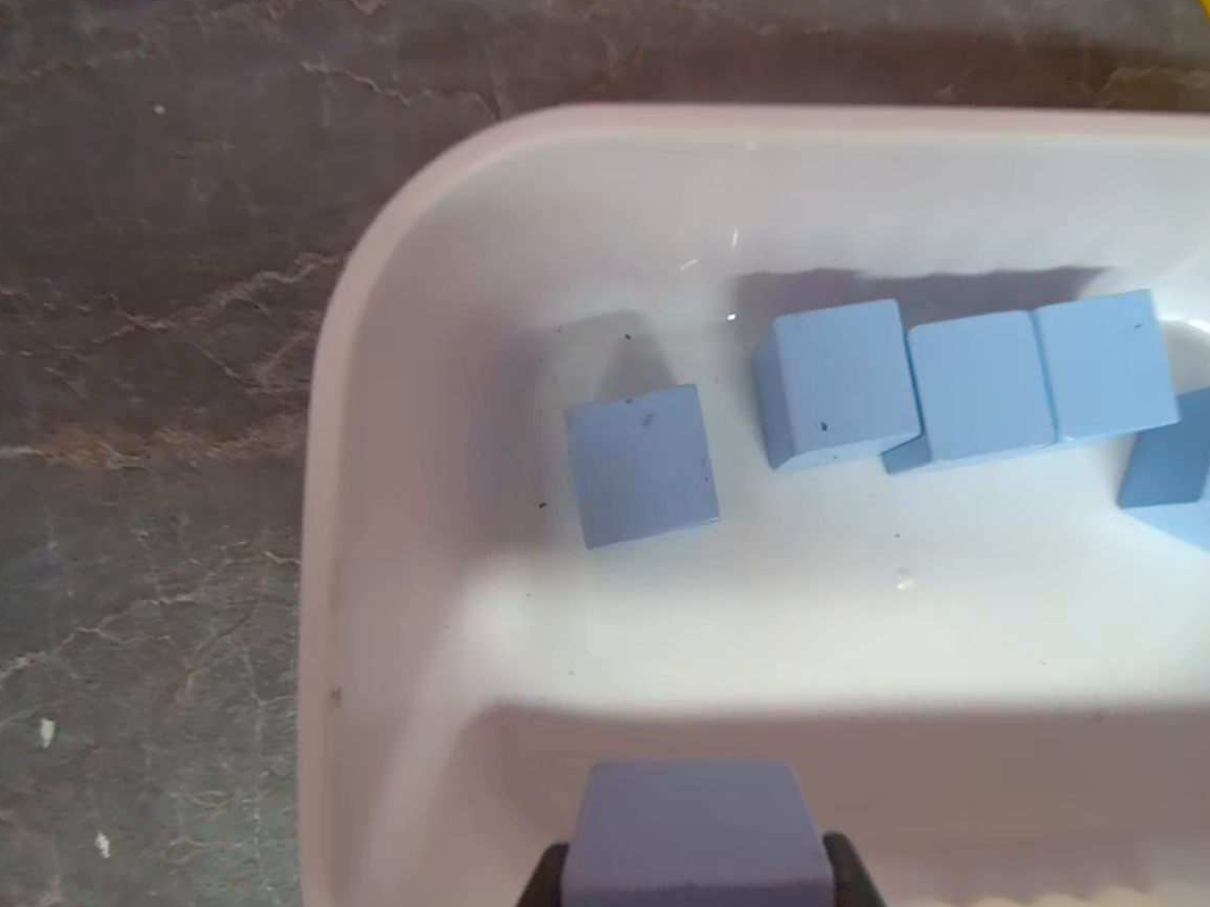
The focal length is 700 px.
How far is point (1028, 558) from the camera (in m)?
0.185
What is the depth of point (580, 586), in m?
0.178
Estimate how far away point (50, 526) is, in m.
0.173
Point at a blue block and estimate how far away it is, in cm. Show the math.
Pixel: (642, 472)
Opposite edges: (628, 399), (653, 535)
Span in the image = sqrt((653 - 628)^2 + (535 - 399)^2) = 138 px
Physical span ≈ 2.8 cm
Distance from the camera = focal length * physical span / span in the image = 700 * 2.8 / 138 = 14.2 cm
